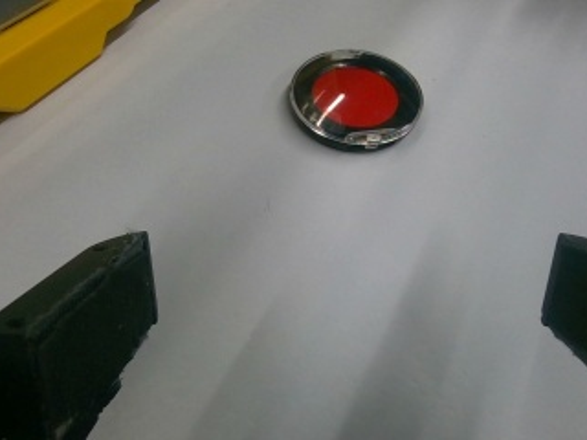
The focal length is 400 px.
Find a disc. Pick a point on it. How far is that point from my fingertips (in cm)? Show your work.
Where the fingertips would meet: pixel (347, 246), depth ≈ 11.4 cm
Disc: pixel (356, 99), depth ≈ 18.9 cm
Ahead = object depth - fingertip depth = 18.9 - 11.4 = 7.5 cm
Right of the fingertips ≈ 1.1 cm
Down from the fingertips ≈ -6.5 cm
Distance = √(ahead² + right² + down²) = √(7.5² + 1.1² + (-6.5)²) = 10.0 cm
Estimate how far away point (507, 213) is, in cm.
17.0
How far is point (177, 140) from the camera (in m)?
0.181
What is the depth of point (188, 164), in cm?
17.5
